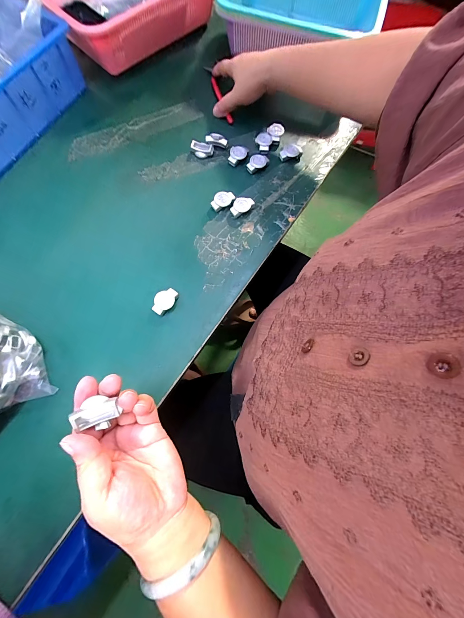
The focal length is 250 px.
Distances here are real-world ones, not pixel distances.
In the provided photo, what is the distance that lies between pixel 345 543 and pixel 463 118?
1.006 ft

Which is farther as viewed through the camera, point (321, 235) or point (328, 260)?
point (321, 235)

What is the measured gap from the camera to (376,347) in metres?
0.159

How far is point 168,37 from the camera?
1.599 ft

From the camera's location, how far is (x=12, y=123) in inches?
14.61

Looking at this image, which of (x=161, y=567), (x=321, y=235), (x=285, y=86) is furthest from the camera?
(x=321, y=235)

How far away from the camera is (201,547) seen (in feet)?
0.631

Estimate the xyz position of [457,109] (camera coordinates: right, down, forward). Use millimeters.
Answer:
(186, -165, 210)

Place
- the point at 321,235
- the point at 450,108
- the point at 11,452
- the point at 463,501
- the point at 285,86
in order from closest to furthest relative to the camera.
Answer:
the point at 463,501, the point at 450,108, the point at 11,452, the point at 285,86, the point at 321,235

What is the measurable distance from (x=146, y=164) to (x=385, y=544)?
48.9 cm

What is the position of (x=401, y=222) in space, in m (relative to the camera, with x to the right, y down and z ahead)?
(0.120, -0.061, 0.180)

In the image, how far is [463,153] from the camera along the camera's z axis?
171 millimetres

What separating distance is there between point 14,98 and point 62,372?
0.390 meters

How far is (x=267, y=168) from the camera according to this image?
1.341 feet

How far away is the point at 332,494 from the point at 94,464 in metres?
0.162

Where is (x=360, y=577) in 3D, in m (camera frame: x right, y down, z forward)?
(0.062, 0.129, 0.122)

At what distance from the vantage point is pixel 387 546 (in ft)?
0.389

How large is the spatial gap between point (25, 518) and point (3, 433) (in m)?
0.092

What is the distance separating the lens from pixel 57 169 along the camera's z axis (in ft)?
1.311

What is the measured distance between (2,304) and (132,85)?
42.6cm

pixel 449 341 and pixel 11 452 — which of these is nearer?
pixel 449 341

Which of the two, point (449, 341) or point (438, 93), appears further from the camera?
point (438, 93)

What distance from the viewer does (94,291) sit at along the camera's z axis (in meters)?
0.353
